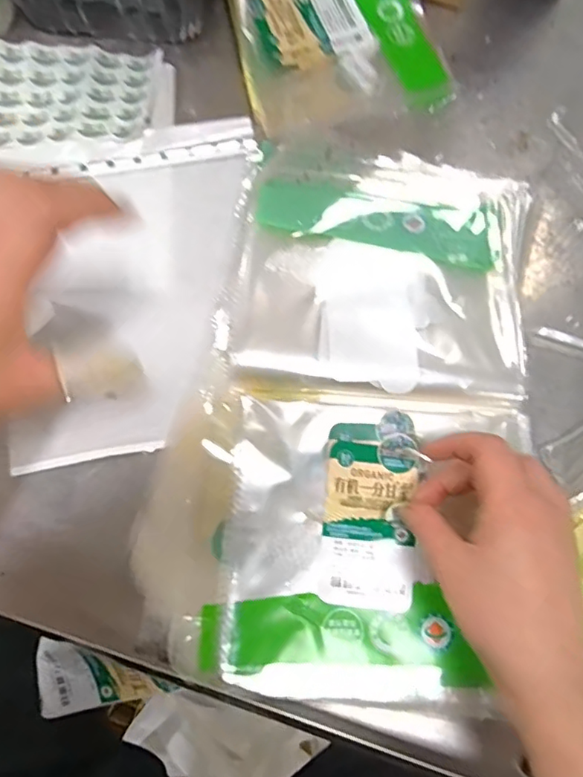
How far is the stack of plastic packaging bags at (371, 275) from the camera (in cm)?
41.5
